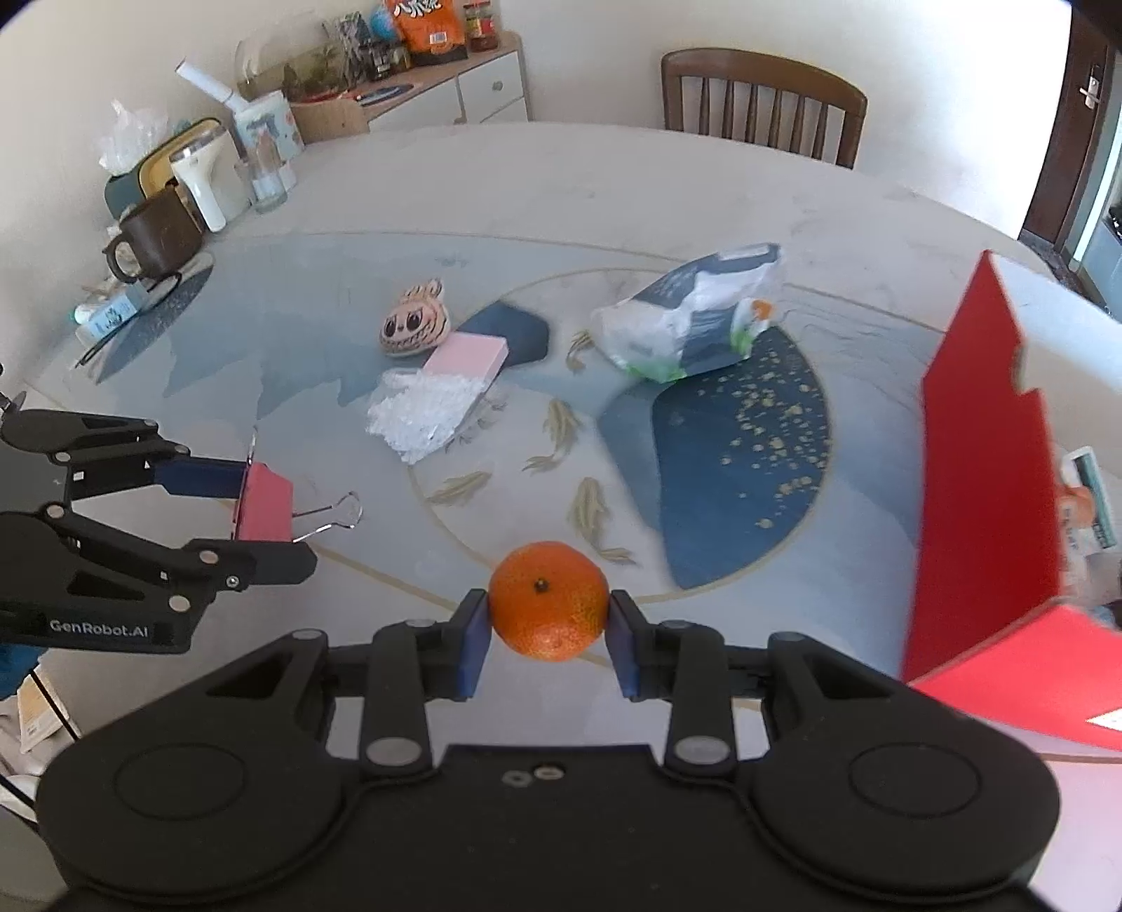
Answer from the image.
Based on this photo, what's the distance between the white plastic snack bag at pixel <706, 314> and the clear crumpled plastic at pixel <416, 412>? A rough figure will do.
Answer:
0.16 m
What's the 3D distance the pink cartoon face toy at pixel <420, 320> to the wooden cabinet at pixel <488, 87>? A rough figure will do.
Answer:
0.99 m
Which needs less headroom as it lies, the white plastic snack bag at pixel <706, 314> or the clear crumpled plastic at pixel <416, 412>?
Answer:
The clear crumpled plastic
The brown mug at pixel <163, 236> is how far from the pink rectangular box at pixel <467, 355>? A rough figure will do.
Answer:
0.51 m
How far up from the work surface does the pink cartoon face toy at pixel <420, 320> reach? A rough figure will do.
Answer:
0.03 m
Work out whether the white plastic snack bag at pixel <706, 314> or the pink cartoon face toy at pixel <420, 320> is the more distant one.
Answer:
The pink cartoon face toy
